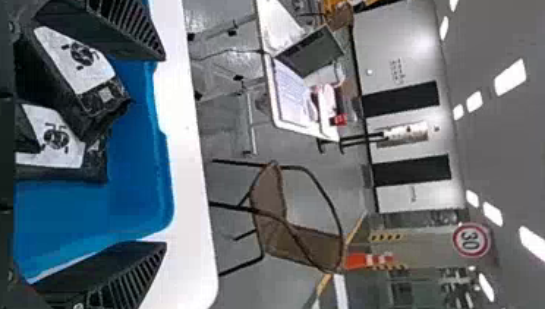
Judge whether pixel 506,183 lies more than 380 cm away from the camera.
yes

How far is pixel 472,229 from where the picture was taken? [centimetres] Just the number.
415.8

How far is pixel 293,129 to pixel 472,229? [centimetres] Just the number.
399.5

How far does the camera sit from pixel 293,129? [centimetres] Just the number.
131.6

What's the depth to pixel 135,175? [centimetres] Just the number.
40.4

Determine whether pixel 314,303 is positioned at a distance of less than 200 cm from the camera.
no

